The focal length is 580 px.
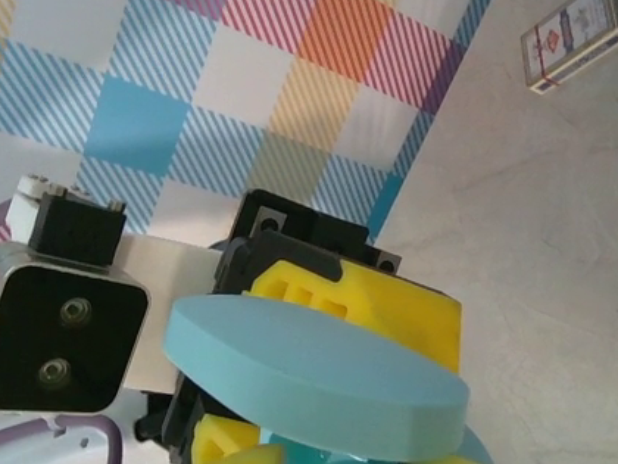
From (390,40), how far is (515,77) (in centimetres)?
16.7

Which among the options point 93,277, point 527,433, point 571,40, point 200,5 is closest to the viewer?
point 93,277

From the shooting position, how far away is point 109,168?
624mm

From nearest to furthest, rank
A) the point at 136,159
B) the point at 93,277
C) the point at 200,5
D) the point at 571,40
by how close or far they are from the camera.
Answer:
the point at 93,277, the point at 571,40, the point at 200,5, the point at 136,159

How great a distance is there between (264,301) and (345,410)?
0.041 meters

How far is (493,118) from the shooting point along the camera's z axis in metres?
0.569

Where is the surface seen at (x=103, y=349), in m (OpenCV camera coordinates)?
(-0.058, 0.033, 0.165)

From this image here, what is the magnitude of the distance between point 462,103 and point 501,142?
0.086m

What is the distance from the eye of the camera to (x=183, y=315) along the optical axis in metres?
0.095

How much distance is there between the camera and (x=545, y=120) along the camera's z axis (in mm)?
508

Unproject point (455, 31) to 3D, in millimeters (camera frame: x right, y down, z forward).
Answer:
(174, -236, 685)

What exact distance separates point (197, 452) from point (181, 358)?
8.0cm

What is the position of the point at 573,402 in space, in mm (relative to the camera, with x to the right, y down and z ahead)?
(195, 126, 413)

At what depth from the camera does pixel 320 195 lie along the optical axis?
71.8 centimetres

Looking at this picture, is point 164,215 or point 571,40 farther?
point 164,215

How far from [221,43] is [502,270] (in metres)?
0.361

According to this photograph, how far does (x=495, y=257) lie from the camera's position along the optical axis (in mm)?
520

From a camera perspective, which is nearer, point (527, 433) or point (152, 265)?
point (152, 265)

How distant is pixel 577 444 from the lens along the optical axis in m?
0.402

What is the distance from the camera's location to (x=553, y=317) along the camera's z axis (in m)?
0.448

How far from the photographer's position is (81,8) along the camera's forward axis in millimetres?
557

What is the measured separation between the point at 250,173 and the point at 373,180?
0.159m

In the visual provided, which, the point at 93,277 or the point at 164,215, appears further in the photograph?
the point at 164,215
